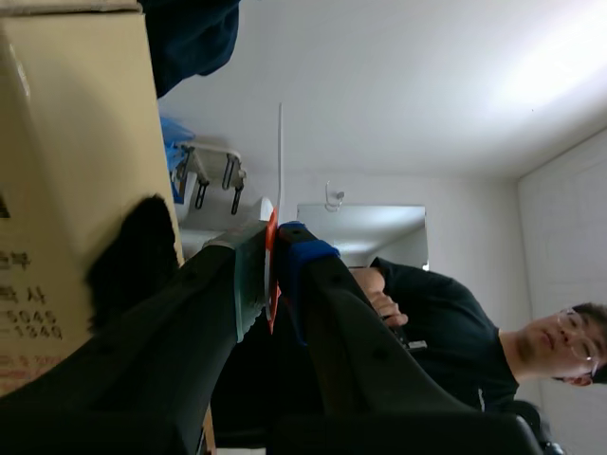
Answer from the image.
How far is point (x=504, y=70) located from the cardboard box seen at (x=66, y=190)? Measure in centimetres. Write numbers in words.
One hundred sixty-four centimetres.

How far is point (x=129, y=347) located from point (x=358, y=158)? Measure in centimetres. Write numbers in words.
Two hundred thirty-one centimetres.

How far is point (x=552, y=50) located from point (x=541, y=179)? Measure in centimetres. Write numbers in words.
One hundred nineteen centimetres.

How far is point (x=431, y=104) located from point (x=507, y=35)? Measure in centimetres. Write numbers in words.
Forty-seven centimetres.

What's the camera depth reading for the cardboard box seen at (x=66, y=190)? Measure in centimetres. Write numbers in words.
Twelve centimetres.

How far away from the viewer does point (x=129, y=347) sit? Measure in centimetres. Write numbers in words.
Six centimetres.

